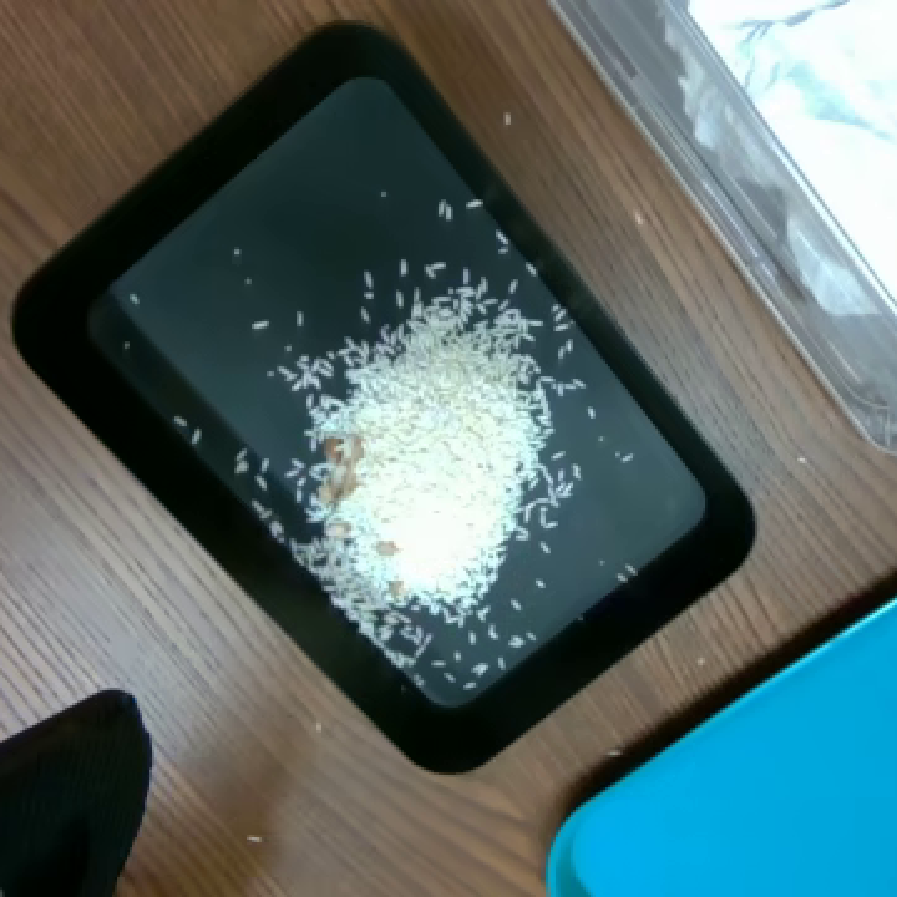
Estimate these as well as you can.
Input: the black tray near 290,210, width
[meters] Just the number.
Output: 0.21
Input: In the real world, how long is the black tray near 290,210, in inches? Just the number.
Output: 12
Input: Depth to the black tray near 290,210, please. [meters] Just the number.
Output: 0.34
